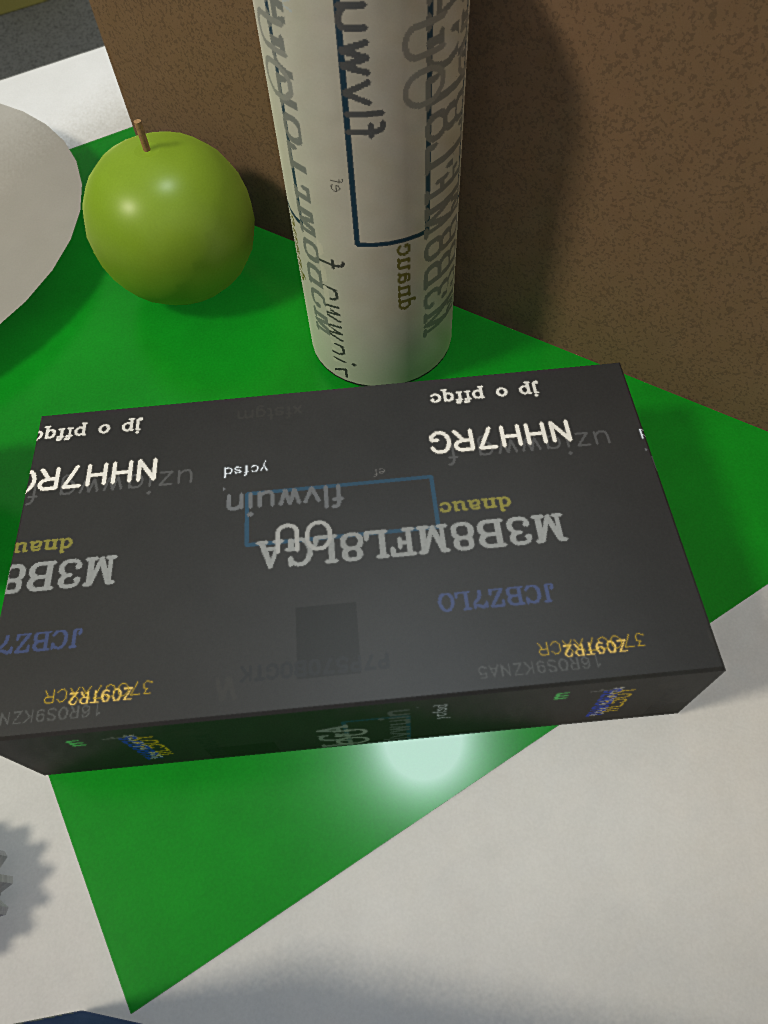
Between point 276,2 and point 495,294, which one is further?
point 495,294

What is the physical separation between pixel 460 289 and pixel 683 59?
0.113 metres

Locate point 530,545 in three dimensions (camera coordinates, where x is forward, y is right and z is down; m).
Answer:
(0.186, 0.038, 0.009)

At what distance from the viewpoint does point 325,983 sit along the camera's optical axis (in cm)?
17.1

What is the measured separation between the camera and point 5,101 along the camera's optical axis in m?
0.378

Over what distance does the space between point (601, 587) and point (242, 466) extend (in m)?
0.102

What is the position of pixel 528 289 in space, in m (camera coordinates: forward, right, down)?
(0.259, 0.052, -0.080)

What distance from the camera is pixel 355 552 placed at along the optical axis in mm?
187

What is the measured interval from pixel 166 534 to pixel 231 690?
4.8 cm

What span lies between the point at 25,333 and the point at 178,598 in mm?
168

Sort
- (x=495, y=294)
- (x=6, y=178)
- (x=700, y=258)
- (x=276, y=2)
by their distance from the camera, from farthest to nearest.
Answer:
(x=6, y=178), (x=495, y=294), (x=700, y=258), (x=276, y=2)

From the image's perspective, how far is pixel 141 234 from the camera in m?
0.248

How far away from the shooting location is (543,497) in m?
0.193

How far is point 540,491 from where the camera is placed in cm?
19.4

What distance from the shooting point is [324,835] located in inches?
7.37

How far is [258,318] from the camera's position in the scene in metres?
0.287

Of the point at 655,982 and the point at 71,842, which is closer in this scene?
the point at 655,982
